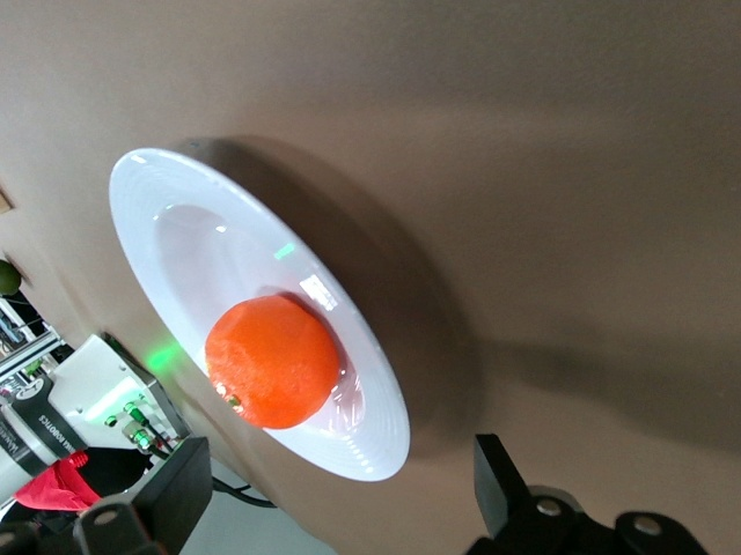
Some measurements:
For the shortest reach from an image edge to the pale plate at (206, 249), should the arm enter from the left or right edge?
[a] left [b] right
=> [a] left
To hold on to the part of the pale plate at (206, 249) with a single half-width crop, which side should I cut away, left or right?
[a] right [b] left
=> [a] right
